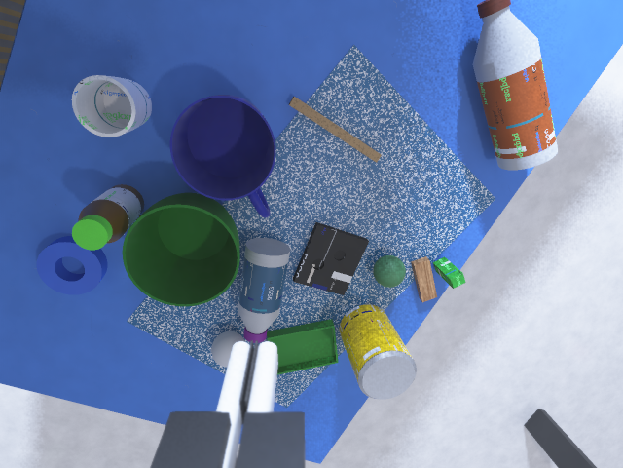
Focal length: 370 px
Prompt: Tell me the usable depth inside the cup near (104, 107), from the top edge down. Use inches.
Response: 2.5 inches.

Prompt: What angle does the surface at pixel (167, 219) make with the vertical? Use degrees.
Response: 90 deg.

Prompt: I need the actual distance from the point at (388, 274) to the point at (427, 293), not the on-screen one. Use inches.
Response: 3.7 inches.

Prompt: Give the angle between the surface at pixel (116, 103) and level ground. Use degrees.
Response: 0 deg.

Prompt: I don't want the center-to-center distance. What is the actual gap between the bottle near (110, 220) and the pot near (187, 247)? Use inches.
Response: 0.2 inches.

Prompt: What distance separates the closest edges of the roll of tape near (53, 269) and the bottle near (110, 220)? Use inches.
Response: 1.7 inches.

